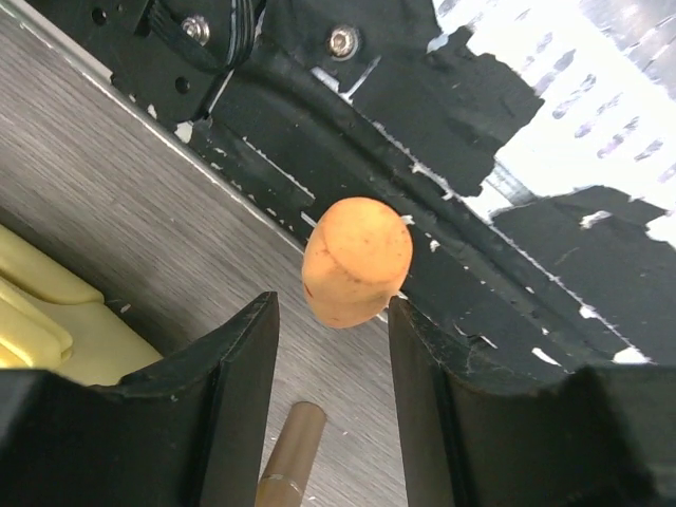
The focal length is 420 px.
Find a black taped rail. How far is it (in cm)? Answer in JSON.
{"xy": [475, 211], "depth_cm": 16.5}
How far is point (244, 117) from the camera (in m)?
0.170
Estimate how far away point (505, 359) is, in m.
0.189
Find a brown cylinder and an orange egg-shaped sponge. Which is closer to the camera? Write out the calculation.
Brown cylinder: pixel (290, 455), depth: about 19.7 cm
Orange egg-shaped sponge: pixel (358, 259), depth: about 14.4 cm
Compare the depths: 14.4 < 19.7
Closer to the camera: orange egg-shaped sponge
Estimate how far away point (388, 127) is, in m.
0.159
